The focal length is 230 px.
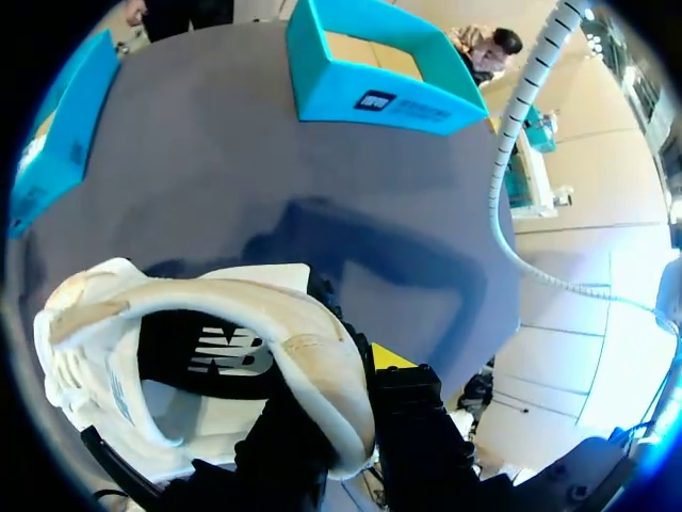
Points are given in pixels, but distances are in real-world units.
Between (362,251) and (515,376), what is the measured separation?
2209 millimetres

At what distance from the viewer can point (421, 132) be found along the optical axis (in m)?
0.428

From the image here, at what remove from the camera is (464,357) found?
1.614ft

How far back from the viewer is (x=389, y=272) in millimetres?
381

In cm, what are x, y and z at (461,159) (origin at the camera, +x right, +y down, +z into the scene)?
(27.5, -26.6, 49.3)

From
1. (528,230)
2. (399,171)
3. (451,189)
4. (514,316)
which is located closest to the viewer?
(399,171)

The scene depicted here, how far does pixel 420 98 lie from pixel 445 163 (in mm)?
206

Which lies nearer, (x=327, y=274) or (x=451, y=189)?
(x=327, y=274)

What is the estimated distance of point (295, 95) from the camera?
0.291 m

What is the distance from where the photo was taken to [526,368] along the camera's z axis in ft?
4.714

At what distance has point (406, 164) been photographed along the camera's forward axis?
403 millimetres

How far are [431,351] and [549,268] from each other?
1.725 metres

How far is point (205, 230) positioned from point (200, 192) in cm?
5.5

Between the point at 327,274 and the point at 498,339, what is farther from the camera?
the point at 498,339

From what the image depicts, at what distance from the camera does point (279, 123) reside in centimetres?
29.0

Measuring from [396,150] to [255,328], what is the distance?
0.417 meters

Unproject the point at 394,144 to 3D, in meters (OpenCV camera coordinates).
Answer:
(0.076, -0.229, 0.391)

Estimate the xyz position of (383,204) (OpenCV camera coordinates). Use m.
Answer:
(0.047, -0.100, 0.376)

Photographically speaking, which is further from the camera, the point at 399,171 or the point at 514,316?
the point at 514,316

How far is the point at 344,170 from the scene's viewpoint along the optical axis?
1.124ft

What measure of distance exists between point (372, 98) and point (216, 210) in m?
0.280

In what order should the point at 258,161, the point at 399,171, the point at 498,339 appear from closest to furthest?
the point at 258,161
the point at 399,171
the point at 498,339

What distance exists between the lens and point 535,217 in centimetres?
146.6
